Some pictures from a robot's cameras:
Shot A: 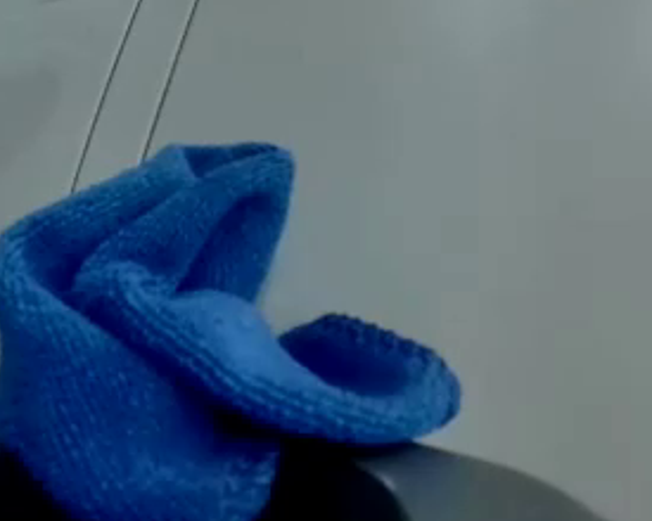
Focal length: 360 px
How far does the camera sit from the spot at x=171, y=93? Maybe 114 millimeters.
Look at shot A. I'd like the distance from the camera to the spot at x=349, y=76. Roughly 107 millimeters.
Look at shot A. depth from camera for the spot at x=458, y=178 That's 103 millimeters.
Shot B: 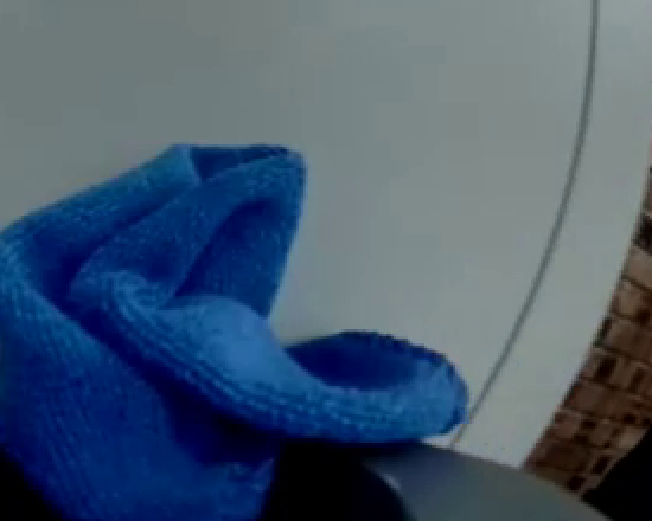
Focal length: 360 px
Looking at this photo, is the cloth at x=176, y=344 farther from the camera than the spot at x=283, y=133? No.
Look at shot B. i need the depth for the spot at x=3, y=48 The spot at x=3, y=48 sits about 72 millimeters away.
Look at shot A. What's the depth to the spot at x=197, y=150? Close to 86 millimeters.
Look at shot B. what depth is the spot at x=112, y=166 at Maybe 87 millimeters.
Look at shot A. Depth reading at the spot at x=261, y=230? Estimated at 81 millimeters.
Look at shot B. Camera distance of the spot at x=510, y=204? The spot at x=510, y=204 sits about 104 millimeters away.
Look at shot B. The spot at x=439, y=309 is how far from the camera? The spot at x=439, y=309 sits about 108 millimeters away.
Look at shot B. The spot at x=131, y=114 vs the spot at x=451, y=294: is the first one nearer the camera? Yes.
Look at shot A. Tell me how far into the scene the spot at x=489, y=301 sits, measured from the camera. Somewhere near 101 millimeters.
